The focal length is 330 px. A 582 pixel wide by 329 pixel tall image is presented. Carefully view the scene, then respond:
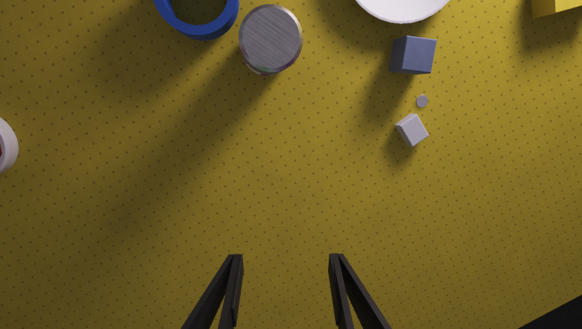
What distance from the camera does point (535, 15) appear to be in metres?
0.481

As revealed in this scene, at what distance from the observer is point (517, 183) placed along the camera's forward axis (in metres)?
0.545

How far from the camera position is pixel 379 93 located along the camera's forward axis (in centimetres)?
48.6

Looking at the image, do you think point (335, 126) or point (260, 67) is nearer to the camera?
point (260, 67)

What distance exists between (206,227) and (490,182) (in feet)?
1.494

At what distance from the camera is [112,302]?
50.9 cm

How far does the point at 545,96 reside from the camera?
0.517 m

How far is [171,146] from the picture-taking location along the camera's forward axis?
46.8cm

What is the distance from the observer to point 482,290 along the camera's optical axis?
1.916 feet

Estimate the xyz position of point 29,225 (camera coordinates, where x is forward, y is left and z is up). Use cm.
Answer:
(46.9, 36.7, -8.5)

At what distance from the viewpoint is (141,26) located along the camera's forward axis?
0.430m

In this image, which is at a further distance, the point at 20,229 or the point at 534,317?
the point at 534,317

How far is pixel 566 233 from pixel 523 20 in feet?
1.210

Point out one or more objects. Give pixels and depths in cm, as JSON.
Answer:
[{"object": "can", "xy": [270, 39], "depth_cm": 33.7}, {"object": "block", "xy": [412, 129], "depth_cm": 48.3}, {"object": "cube", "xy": [412, 55], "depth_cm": 43.6}, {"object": "coin", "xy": [421, 101], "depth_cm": 49.4}]

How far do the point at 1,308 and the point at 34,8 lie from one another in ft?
1.403

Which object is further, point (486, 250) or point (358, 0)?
point (486, 250)

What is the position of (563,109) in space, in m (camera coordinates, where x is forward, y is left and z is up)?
(0.526, -0.430, 0.087)

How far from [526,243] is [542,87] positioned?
262 mm
